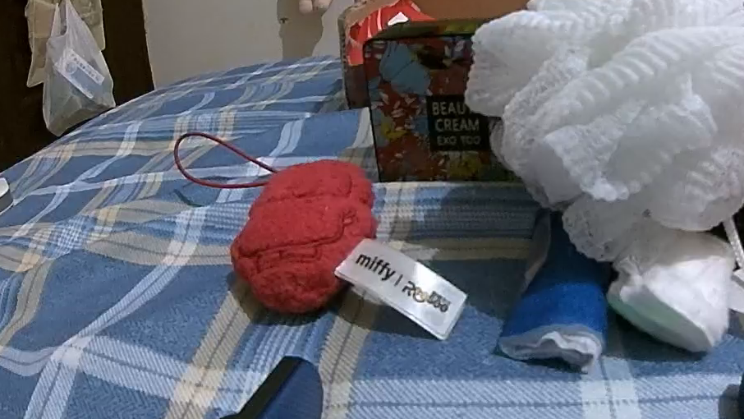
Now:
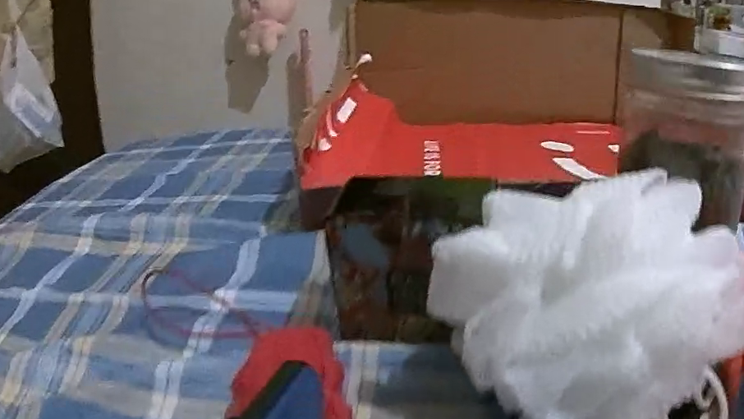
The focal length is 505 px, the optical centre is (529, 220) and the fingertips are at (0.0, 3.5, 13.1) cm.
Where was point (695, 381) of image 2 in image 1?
out of view
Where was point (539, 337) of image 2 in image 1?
[584, 93]
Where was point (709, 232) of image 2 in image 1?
out of view
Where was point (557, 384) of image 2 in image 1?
[606, 139]
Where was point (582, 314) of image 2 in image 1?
[632, 65]
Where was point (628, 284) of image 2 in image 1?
[681, 36]
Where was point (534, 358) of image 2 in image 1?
[579, 116]
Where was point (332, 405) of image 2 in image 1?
[353, 211]
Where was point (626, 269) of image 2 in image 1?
[677, 26]
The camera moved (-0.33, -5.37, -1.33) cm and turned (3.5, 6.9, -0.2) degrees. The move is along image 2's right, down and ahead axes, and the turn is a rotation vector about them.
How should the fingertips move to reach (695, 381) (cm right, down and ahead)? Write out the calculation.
In image 1: out of view, so can't triangulate
Depth ≈ 13.4 cm
Right of the camera ≈ 4.8 cm
Down from the camera ≈ 4.6 cm
From the fingertips = (right, down, depth) - fingertips = (4.8, 4.6, 13.4) - (0.0, 3.5, 13.1) = (4.8, 1.1, 0.3) cm
Between the fingers? maybe
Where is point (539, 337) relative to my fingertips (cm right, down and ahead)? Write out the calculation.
In image 1: (584, 93)
Lens distortion: small
With the camera's turn undone = (584, 93) rotated by (-3.5, -6.9, 0.2) degrees = (523, 126)
Parallax in y = 126 - 337 = -211 px
Pixels from centre = 126 - 220 = -94 px
Depth = (focal length · move down - pixels from centre · move ahead) / parallax = (505 · (-5.37) - (-94) · (-1.33)) / (-211) = (-2711.85 - 125.02) / (-211) = -2836.87 / (-211) = 13.4 cm
Right of the camera = (x - centre x) · depth / focal length = (539 - 529) · 13.4 / 505 = 0.3 cm
Down from the camera = (y - centre y) · depth / focal length = (337 - 220) · 13.4 / 505 = 3.1 cm
From the fingertips = (right, down, depth) - fingertips = (0.3, 3.1, 13.4) - (0.0, 3.5, 13.1) = (0.3, -0.4, 0.3) cm
Between the fingers? maybe
